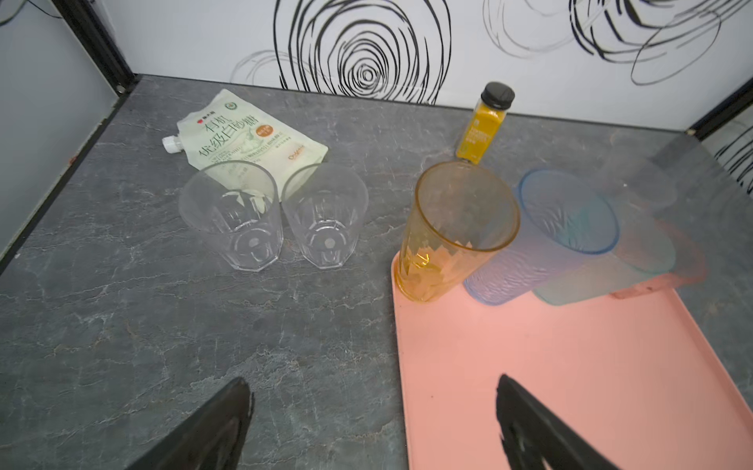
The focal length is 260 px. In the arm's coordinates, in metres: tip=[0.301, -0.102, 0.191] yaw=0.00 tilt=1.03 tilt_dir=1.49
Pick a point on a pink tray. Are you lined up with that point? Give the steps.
Pink tray: pixel (618, 363)
Where the gripper would land if lowered straight down: (343, 406)
Offset right in the image ≈ 0.311 m
Offset up in the image ≈ 0.039 m
Image right, in the arm's axes = (cos(yaw), sin(yaw)) = (cos(0.00), sin(0.00)) = (1.000, 0.000)
Image up, in the arm's axes = (-sin(yaw), cos(yaw)) = (0.000, 1.000)
Move = offset right × image right + offset up × image up = 0.311 × (1.000, 0.000) + 0.039 × (0.000, 1.000) = (0.311, 0.039) m
Target = tip + move = (0.301, -0.102) + (0.311, 0.039) = (0.612, -0.063) m
Distance to move = √(0.311² + 0.039²) = 0.313 m
Lined up (within 0.02 m)? 0.313 ≥ 0.02, so no
